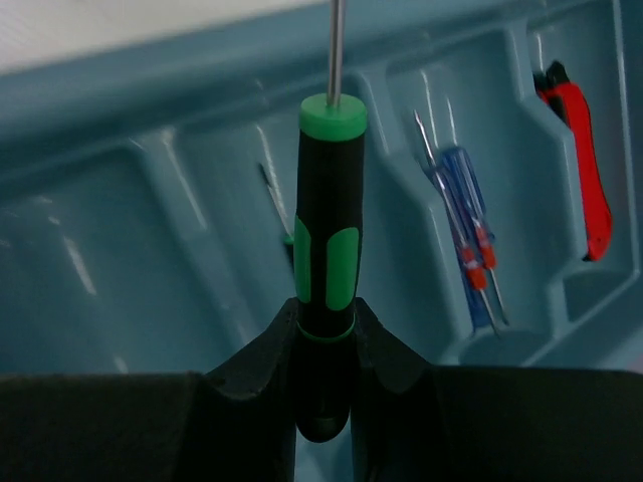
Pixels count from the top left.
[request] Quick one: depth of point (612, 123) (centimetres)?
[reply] 32.3 cm.
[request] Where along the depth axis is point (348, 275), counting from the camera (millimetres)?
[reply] 93 mm.
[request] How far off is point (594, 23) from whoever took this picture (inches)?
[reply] 11.9 in.
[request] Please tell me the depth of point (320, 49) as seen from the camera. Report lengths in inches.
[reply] 6.5 in.
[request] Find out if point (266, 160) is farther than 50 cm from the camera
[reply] No.
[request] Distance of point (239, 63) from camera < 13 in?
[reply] Yes.
